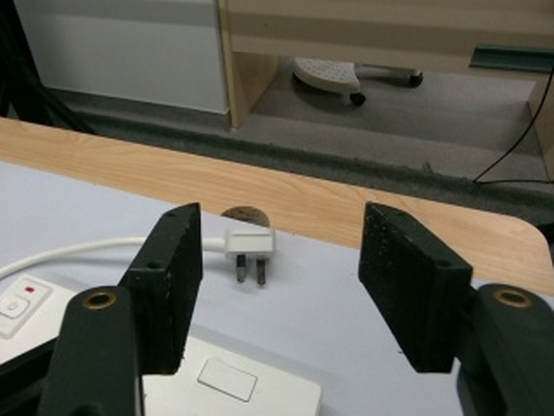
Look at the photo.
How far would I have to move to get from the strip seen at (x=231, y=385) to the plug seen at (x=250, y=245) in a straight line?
0.09 m
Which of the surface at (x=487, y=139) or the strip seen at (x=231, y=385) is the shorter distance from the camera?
the strip seen at (x=231, y=385)
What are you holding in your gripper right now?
Nothing, the gripper is empty.
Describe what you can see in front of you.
Two black gripper fingers are open above a table with a pale surface and a light wood edge. A white plug with a cable lies on the table, near a white device with a switch or button and a small red mark. Beyond the table there is a grey floor, with wooden furniture and part of a wheeled base in view.
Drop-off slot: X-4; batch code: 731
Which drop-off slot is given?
The drop-off slot is X-4.
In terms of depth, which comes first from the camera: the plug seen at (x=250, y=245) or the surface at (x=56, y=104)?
the plug seen at (x=250, y=245)
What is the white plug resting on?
The table.
